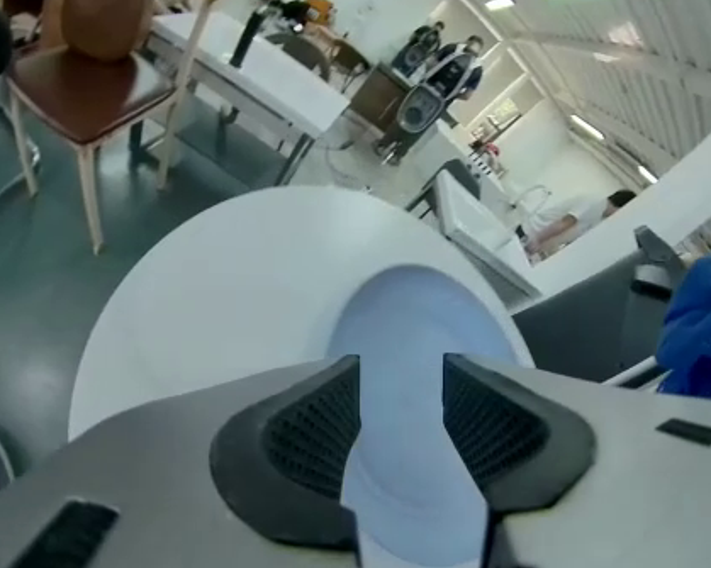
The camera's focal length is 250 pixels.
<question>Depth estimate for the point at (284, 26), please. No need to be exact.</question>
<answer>It's 267 centimeters away.</answer>
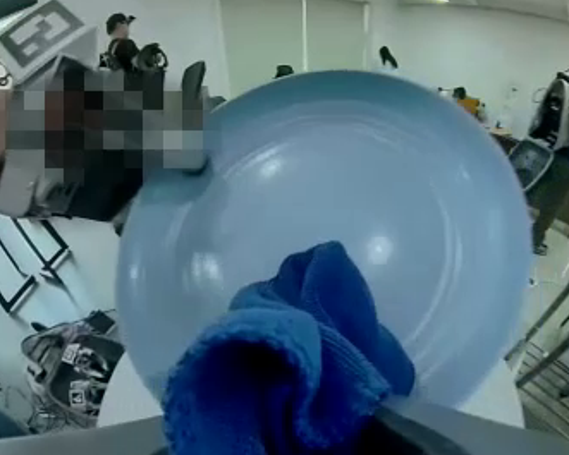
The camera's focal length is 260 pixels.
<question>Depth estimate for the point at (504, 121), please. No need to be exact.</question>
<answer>It's 379 centimeters away.</answer>
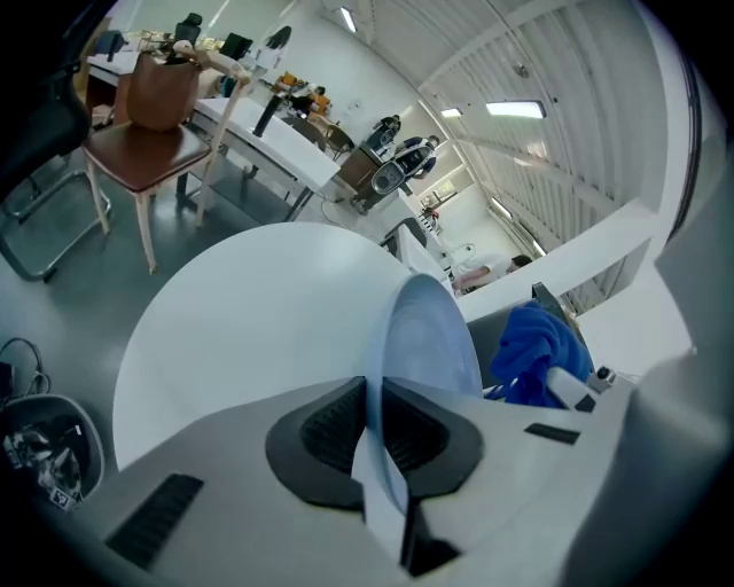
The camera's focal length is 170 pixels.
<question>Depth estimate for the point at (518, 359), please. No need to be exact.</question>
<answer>It's 13 centimeters away.</answer>
